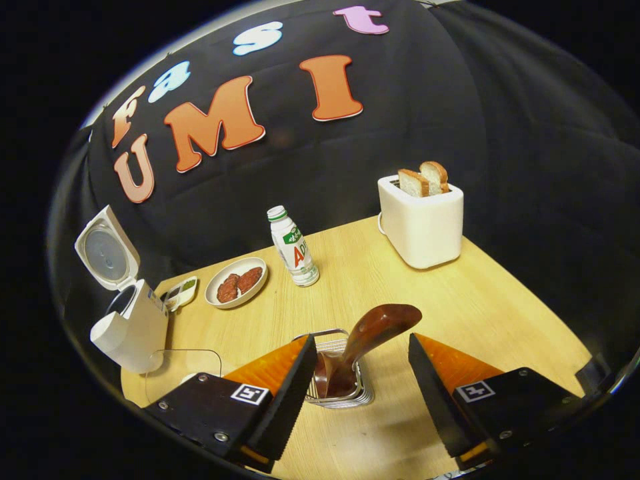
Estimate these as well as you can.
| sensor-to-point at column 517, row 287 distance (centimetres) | 24.4 |
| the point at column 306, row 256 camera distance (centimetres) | 43.7 |
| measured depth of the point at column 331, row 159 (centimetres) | 61.2 |
